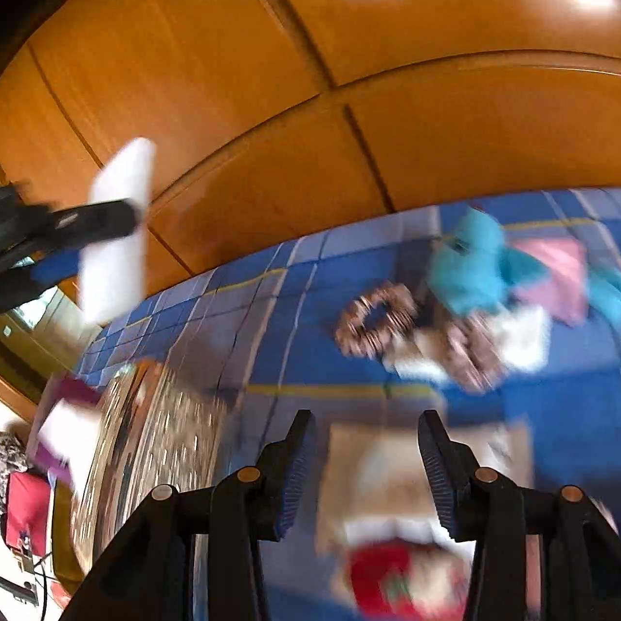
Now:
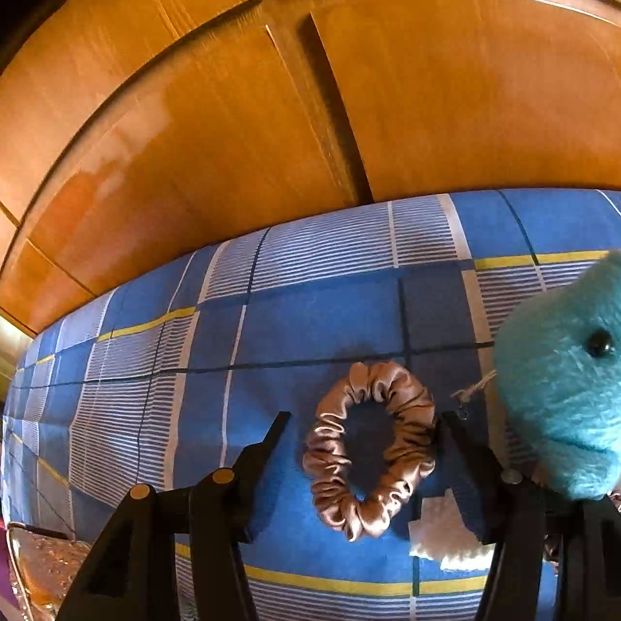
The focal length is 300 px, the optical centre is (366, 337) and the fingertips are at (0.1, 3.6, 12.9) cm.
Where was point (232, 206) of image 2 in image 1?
[308, 214]
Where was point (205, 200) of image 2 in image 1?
[283, 213]
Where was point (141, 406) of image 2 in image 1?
[240, 321]
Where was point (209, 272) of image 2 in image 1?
[294, 250]
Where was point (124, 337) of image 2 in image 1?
[228, 290]
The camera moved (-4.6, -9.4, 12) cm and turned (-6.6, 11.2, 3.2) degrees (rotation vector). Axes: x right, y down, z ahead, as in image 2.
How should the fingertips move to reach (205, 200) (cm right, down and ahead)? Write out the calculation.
Match in image 1: (283, 213)
Lens distortion: too large to triangulate
Estimated depth ≈ 20.4 cm
Right of the camera ≈ -13.3 cm
Down from the camera ≈ -11.4 cm
From the fingertips = (right, down, depth) − fingertips = (-13.3, -11.4, 20.4) − (0.1, 3.6, 12.9) = (-13.4, -15.0, 7.5) cm
Between the fingers? no
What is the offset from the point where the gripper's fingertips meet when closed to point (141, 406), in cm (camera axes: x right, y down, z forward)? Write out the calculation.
Match in image 1: (240, 321)
Lens distortion: too large to triangulate
Estimated depth ≈ 16.7 cm
Right of the camera ≈ -16.2 cm
Down from the camera ≈ 4.9 cm
From the fingertips = (right, down, depth) − fingertips = (-16.2, 4.9, 16.7) − (0.1, 3.6, 12.9) = (-16.3, 1.3, 3.8) cm
Between the fingers? no
